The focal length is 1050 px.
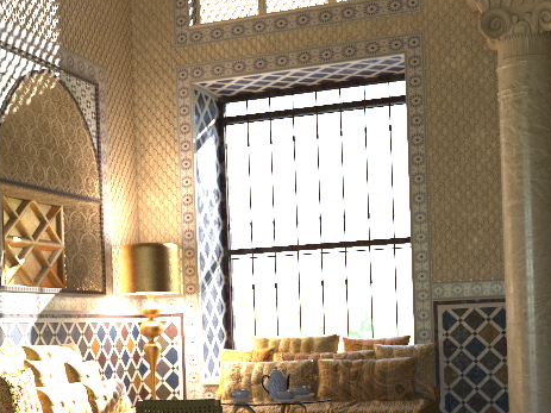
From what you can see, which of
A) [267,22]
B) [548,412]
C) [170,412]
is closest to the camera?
[170,412]

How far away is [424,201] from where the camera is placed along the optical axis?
13.1 meters

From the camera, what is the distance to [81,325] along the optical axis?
12.5m

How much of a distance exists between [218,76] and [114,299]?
10.6 ft

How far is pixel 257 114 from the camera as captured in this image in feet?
49.0

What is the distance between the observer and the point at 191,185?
46.2ft

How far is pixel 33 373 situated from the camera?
1048 cm

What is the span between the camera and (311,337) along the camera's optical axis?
43.3 feet

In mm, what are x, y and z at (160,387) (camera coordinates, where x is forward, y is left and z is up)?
(13950, 1545, -2420)

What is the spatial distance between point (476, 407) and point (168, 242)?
4.54 m

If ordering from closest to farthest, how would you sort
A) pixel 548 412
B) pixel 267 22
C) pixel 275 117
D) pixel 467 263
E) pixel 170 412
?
pixel 170 412, pixel 548 412, pixel 467 263, pixel 267 22, pixel 275 117

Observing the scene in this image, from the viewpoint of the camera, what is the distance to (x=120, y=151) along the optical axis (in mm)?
13967

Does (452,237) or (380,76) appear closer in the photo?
(452,237)

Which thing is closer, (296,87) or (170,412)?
(170,412)

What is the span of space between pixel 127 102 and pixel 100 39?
982mm

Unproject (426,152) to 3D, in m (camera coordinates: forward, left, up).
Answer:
(13.16, -1.81, 0.63)

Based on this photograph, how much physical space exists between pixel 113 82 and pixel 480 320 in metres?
5.57

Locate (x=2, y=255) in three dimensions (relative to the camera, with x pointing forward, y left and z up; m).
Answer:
(11.41, 2.99, -0.52)

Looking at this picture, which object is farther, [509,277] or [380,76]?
[380,76]

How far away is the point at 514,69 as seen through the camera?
39.4 feet

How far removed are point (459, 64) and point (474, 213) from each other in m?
1.78

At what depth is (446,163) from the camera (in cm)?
1307

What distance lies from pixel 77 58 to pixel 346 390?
517 centimetres
